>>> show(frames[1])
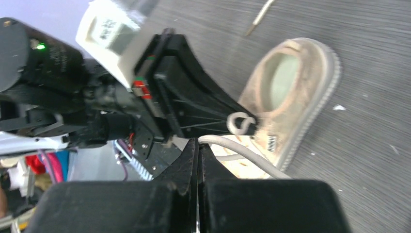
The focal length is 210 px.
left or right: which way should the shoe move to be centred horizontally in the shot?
Left.
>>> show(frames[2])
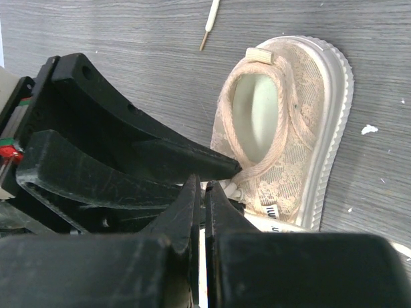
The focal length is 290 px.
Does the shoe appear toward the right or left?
Right.
